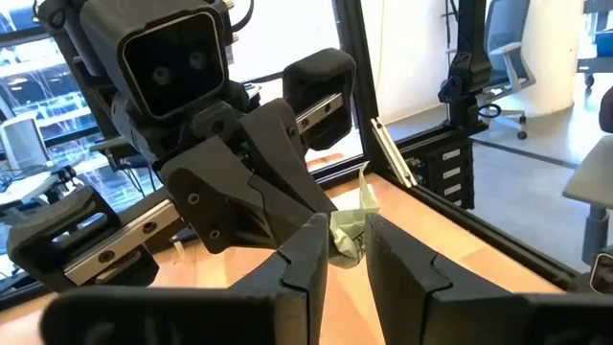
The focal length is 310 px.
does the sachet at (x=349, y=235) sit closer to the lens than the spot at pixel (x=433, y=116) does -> Yes.
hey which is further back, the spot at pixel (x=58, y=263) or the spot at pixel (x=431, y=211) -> The spot at pixel (x=431, y=211).
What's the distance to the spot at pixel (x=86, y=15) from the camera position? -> 14.4cm.
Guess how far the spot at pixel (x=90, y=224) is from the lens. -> 13.5cm.
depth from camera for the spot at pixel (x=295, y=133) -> 16.1cm.
